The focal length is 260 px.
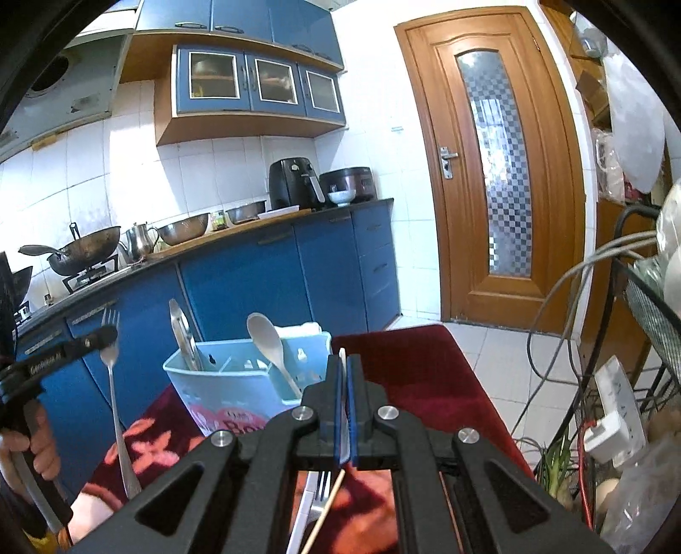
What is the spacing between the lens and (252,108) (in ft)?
3.02

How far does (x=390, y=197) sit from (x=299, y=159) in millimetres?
588

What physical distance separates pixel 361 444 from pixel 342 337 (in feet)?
1.52

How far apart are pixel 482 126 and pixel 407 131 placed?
1.440 feet

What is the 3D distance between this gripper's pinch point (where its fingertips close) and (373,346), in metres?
0.36

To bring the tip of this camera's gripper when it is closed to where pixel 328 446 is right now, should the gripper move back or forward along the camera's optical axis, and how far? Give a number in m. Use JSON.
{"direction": "back", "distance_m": 0.061}

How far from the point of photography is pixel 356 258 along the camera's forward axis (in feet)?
4.32

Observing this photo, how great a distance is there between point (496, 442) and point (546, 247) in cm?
128.9

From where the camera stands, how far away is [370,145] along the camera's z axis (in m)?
1.44

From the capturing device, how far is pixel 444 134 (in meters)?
1.15

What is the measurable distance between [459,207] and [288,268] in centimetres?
97.8

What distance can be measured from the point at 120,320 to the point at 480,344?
158.2 cm

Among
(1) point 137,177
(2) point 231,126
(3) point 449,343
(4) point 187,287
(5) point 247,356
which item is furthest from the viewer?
(2) point 231,126

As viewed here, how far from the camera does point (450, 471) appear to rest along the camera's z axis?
61 millimetres

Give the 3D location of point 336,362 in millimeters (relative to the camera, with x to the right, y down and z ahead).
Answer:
(-2, 30, 116)

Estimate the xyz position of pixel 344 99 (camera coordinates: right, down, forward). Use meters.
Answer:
(0.017, -1.304, 1.381)

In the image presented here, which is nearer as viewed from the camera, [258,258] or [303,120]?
[258,258]

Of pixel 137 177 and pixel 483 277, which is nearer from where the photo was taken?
pixel 137 177

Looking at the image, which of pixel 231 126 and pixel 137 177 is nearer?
pixel 137 177

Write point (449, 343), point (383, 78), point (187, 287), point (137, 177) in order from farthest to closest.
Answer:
point (383, 78)
point (137, 177)
point (187, 287)
point (449, 343)

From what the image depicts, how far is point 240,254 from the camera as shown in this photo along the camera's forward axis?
806mm

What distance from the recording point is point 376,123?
4.423 feet

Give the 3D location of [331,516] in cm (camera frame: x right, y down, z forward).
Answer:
(-1.0, 21.1, 18.5)

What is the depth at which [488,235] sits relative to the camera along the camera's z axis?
124.0 centimetres

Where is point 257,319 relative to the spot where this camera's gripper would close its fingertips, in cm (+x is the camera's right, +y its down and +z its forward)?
(-8.7, -1.2, 12.7)

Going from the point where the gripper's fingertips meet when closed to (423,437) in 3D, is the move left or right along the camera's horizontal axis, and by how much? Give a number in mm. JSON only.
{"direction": "right", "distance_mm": 23}

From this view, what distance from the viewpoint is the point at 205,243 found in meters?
0.68
